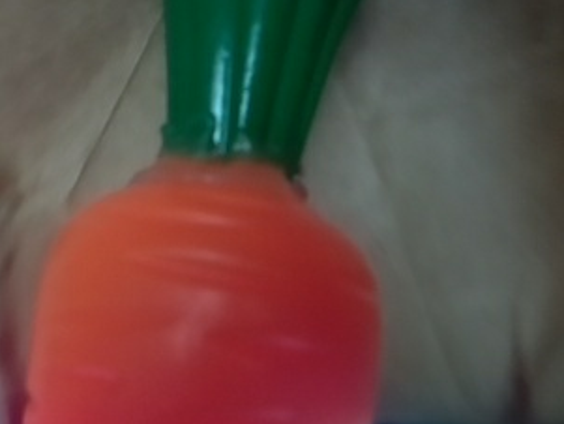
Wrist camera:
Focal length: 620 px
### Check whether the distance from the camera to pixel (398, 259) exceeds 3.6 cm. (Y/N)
Y

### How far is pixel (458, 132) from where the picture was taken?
About 9.2 cm

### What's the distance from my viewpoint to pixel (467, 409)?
About 8.9 cm

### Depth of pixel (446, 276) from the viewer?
About 8.9 cm

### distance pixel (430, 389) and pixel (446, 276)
About 1.5 cm

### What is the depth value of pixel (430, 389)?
About 8.7 cm

